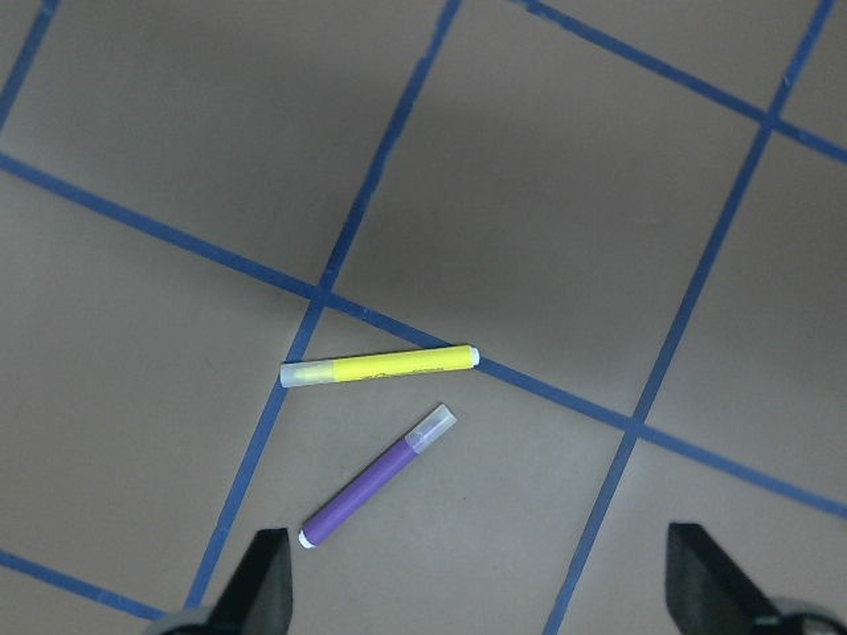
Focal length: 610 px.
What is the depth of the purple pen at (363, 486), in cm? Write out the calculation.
True size ≈ 12.6 cm
Endpoints: (301, 543), (448, 410)
Apparent size = √((448 - 301)² + (543 - 410)²) = 198 px
Distance from the camera = focal length × true size / apparent size = 610 × 12.6 / 198 = 38.8 cm
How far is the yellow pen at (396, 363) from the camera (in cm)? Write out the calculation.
True size ≈ 12.8 cm
Endpoints: (279, 376), (478, 355)
Apparent size = √((478 - 279)² + (376 - 355)²) = 200 px
Distance from the camera = focal length × true size / apparent size = 610 × 12.8 / 200 = 39.0 cm
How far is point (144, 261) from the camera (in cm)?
38.7
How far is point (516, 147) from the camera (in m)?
0.405
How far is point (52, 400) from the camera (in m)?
0.382
